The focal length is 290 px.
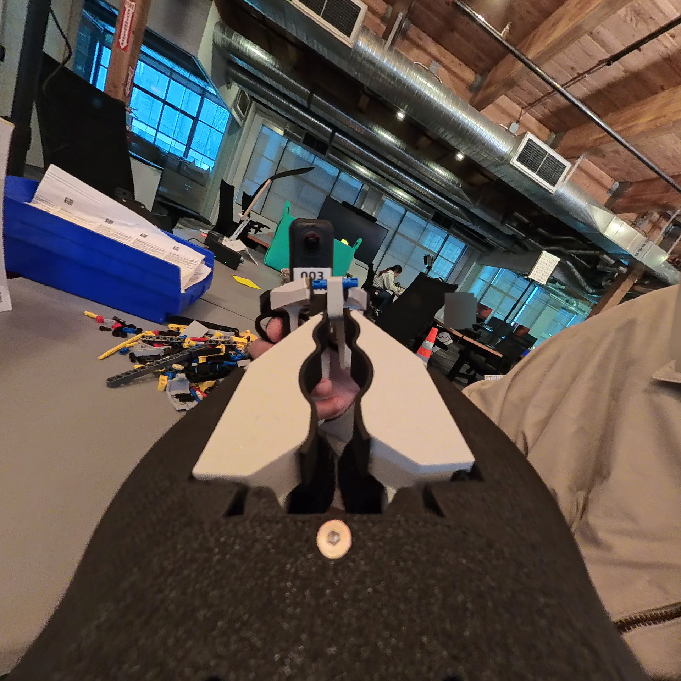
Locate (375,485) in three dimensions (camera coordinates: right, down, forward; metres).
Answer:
(0.037, 0.152, 0.301)

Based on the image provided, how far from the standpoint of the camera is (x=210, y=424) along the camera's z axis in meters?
0.07

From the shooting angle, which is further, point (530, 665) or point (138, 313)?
point (138, 313)

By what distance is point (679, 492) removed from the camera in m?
0.22

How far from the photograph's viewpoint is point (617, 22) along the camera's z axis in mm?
2258

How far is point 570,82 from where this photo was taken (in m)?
2.83

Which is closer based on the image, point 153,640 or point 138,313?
point 153,640

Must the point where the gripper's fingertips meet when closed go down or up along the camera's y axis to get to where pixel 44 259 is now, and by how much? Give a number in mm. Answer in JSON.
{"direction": "up", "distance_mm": 95}

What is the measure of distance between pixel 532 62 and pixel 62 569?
360.7 cm

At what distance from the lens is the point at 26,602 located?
0.478 feet

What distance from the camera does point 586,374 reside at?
0.30 meters

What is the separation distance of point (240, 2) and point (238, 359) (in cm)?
562.2

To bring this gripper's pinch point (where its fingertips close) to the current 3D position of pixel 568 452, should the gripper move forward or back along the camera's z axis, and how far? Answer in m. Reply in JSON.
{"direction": "forward", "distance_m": 0.138}

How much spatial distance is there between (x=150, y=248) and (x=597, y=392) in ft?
2.27

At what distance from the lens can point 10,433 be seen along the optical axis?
0.697 feet

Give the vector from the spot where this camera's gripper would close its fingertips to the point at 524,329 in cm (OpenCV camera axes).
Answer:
(303.0, -16.4, 456.4)

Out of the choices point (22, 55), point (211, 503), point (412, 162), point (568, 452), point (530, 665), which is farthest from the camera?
point (412, 162)

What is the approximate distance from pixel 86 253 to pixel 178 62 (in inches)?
242.16

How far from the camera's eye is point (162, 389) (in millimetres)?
321

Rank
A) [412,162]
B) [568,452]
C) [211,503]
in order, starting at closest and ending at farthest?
1. [211,503]
2. [568,452]
3. [412,162]

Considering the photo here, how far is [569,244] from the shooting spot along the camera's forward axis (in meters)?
4.79

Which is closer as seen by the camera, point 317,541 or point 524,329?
point 317,541

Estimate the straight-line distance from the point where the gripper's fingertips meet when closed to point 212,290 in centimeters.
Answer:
64.9

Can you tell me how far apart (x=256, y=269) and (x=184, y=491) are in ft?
4.01

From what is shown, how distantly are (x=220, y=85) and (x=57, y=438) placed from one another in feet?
22.18

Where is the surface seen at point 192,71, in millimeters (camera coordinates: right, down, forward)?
(-2375, -4299, 4571)

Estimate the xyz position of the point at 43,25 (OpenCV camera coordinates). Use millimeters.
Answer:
(-472, -500, 454)
